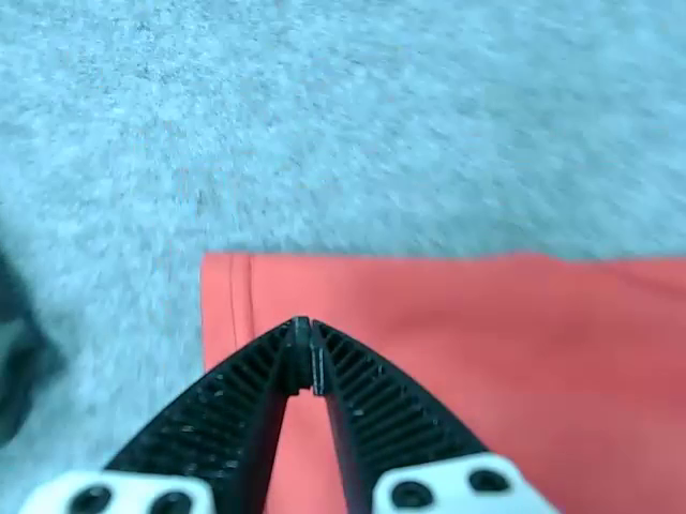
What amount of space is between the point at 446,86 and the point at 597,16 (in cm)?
6.8

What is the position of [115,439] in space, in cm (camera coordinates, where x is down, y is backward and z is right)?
(6.6, -17.3, -7.6)

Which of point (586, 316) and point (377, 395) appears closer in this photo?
point (377, 395)

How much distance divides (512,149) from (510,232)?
0.033 m

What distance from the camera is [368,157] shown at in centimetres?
19.7

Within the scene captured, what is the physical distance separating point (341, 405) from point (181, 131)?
5.61 inches

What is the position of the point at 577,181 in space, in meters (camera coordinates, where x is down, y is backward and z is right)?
(-0.028, -0.193, 0.097)

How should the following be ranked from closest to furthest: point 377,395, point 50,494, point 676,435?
1. point 50,494
2. point 377,395
3. point 676,435

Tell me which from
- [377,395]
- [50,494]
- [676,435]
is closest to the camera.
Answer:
[50,494]

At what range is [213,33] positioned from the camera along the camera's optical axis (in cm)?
20.2

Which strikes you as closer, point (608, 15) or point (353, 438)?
point (353, 438)

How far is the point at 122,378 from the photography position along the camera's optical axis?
0.590ft

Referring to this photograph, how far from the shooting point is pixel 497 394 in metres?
0.176

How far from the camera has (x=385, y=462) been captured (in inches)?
3.22

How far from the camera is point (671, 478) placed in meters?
0.171

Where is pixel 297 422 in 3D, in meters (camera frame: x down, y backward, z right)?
(0.060, -0.171, -0.011)

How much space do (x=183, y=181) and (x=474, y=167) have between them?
0.381 feet

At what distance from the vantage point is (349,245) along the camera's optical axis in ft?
0.627

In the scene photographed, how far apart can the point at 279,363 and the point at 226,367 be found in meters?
0.012

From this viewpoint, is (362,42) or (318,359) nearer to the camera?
(318,359)

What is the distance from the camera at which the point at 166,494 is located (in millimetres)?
72

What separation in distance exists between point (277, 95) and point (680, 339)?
0.180 metres

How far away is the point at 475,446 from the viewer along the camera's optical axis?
0.083 metres
